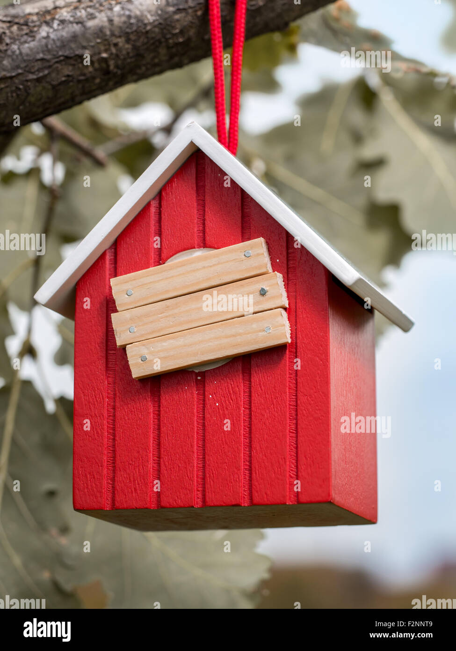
(1) Check whether the distance from the camera to the white roof near <242, 177> is below 20 centimetres. (yes/no)
Solution: No
(2) the depth at the point at <237, 471>? No need to be exact. Spell it out.
Solution: Thirty-eight centimetres
(3) Check whether the distance from the camera to the birdhouse side panel near <352, 404> exceeds 20 centimetres. (yes/no)
Solution: Yes
